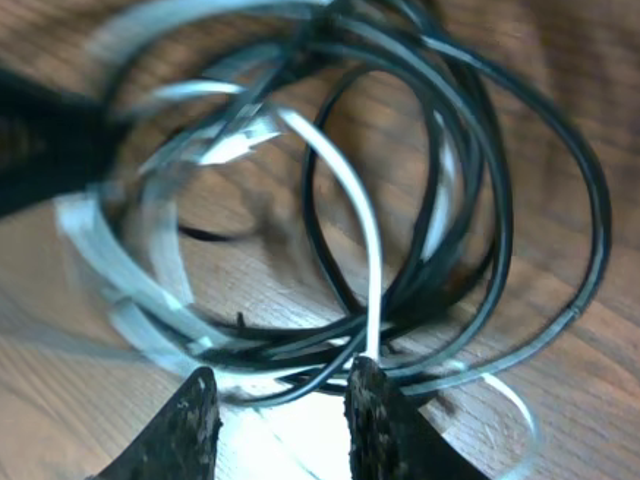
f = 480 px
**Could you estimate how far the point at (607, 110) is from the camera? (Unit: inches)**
That's 7.2 inches.

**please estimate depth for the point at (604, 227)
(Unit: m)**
0.183 metres, roughly.

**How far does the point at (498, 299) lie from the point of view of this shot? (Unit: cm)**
About 19.4 centimetres from the camera.

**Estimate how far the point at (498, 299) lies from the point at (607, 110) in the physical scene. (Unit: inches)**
About 3.1 inches.

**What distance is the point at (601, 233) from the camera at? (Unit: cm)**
The point at (601, 233) sits about 18.4 centimetres away.

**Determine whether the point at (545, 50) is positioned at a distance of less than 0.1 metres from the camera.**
no

